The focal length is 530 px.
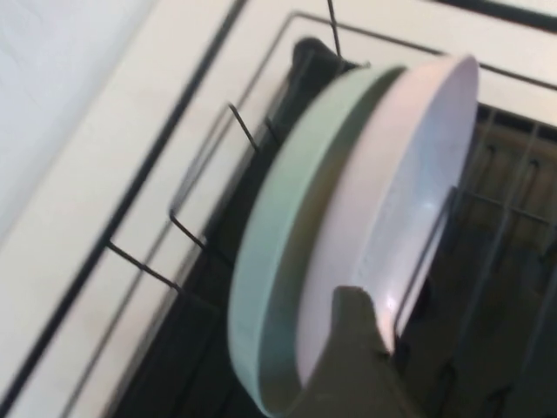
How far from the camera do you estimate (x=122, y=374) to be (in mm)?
395

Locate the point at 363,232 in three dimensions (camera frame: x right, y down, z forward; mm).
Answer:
(31, 5, 180)

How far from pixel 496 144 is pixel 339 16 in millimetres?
177

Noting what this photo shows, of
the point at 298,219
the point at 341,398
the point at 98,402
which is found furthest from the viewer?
the point at 98,402

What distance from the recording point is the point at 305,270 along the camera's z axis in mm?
192

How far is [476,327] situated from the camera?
336 mm

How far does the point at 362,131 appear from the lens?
196mm

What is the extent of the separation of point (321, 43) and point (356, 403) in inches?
15.03

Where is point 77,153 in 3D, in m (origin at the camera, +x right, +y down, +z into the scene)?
(-0.180, -0.057, 0.489)

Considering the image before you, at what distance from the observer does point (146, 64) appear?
19.74 inches

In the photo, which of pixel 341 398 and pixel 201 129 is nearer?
pixel 341 398

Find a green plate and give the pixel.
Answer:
(269,286)

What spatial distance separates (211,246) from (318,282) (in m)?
0.225

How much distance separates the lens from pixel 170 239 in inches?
16.97

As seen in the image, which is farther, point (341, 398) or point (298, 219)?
point (298, 219)

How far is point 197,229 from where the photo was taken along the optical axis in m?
0.428

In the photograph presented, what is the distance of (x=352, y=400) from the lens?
0.079m

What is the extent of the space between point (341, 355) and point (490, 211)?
1.000ft
